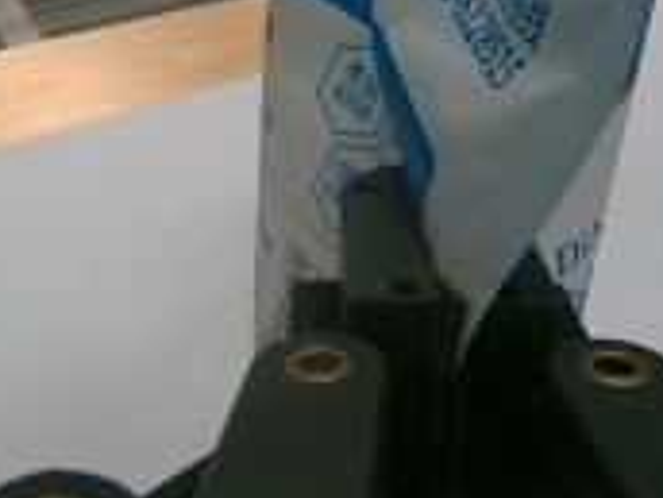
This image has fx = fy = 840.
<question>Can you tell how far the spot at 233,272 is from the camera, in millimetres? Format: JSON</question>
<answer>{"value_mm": 280}</answer>
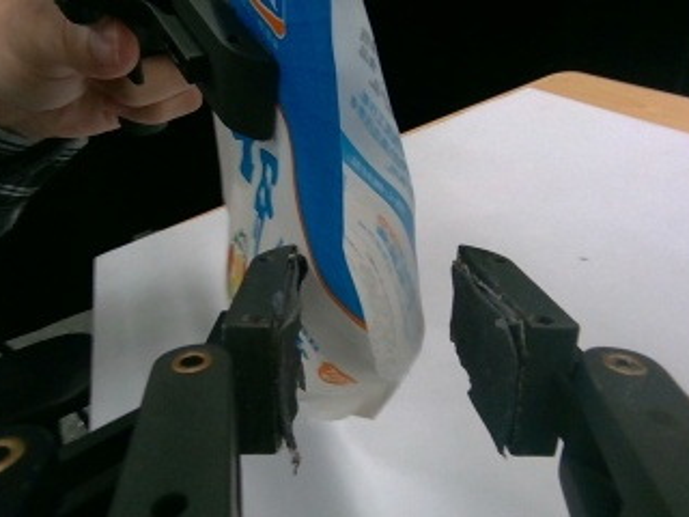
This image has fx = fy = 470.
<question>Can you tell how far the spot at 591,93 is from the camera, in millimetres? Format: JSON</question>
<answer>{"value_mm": 535}</answer>
